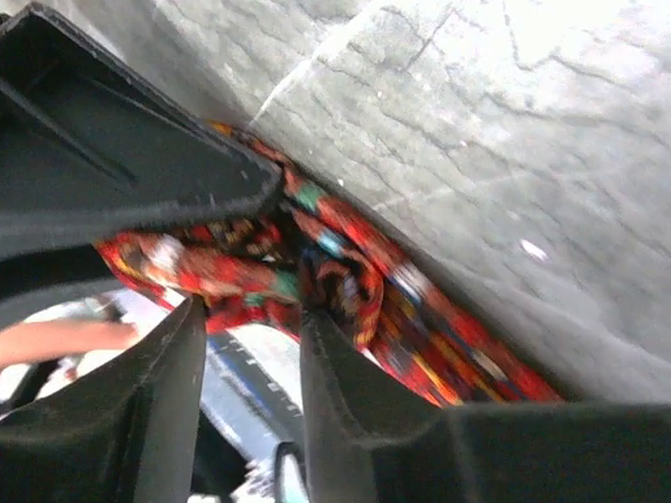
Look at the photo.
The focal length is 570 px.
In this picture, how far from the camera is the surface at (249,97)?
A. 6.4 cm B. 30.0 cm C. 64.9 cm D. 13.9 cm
D. 13.9 cm
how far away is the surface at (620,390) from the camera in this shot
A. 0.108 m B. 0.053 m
A. 0.108 m
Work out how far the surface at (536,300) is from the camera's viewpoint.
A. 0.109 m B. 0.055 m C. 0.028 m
A. 0.109 m
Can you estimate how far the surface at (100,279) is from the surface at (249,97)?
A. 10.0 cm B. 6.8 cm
B. 6.8 cm
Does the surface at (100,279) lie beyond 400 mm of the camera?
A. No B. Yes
A. No
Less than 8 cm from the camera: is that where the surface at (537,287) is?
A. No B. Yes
A. No
